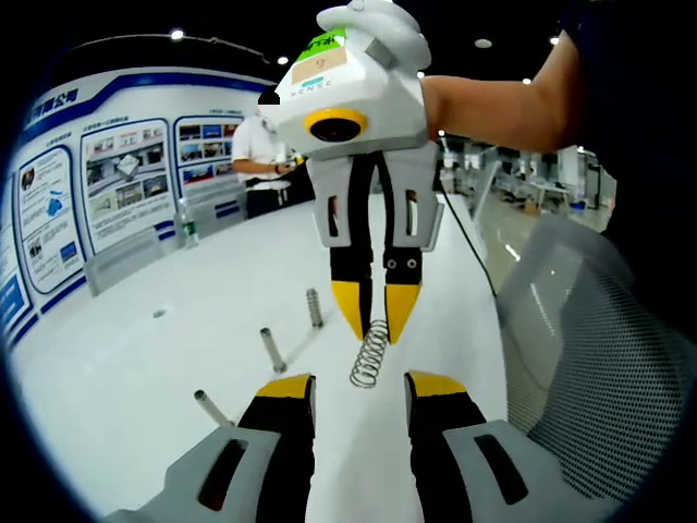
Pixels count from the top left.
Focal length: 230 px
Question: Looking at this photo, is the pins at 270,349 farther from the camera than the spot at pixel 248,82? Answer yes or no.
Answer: no

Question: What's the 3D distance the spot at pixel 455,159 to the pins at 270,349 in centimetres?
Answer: 545.1 centimetres

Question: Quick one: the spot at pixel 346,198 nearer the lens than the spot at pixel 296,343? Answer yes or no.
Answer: yes

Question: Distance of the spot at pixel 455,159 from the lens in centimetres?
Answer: 445.2 centimetres

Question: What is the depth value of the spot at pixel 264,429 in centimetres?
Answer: 6.1 centimetres

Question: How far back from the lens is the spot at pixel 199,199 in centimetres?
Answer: 191.7 centimetres

